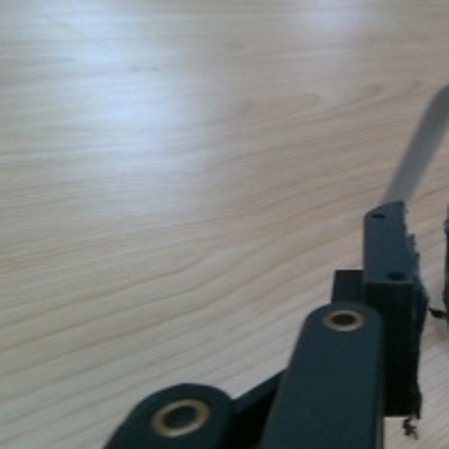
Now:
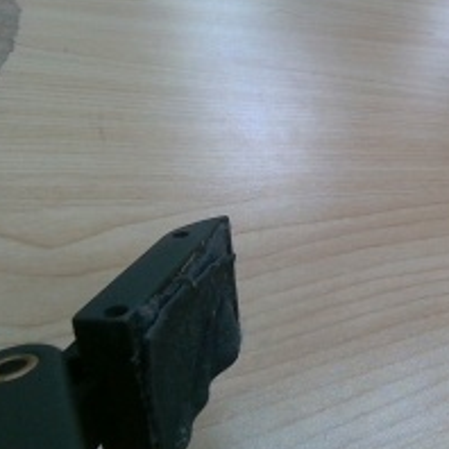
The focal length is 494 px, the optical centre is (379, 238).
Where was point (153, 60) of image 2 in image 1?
out of view
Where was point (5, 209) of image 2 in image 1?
out of view
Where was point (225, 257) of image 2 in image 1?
on the gripper
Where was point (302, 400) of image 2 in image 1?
out of view
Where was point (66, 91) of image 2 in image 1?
out of view
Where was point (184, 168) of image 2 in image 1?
out of view
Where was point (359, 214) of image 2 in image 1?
out of view
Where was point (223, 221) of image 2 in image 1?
on the gripper
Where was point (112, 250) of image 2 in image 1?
out of view
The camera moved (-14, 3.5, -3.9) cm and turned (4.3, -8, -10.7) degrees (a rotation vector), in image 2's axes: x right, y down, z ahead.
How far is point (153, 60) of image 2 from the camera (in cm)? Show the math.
In image 1: out of view, so can't triangulate
Estimated depth: about 20.3 cm
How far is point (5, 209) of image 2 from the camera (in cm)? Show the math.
In image 1: out of view, so can't triangulate
Estimated depth: about 13.3 cm
